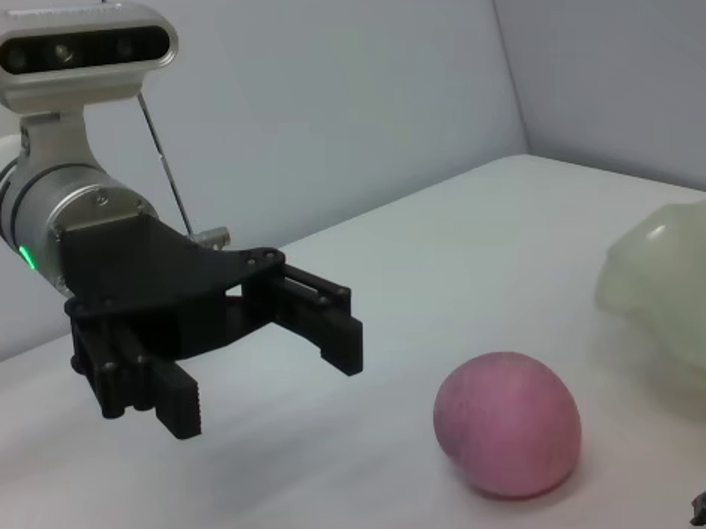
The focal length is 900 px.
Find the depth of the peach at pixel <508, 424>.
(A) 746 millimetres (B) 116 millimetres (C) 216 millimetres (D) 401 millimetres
(D)
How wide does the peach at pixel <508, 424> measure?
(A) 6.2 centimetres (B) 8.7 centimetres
(A)
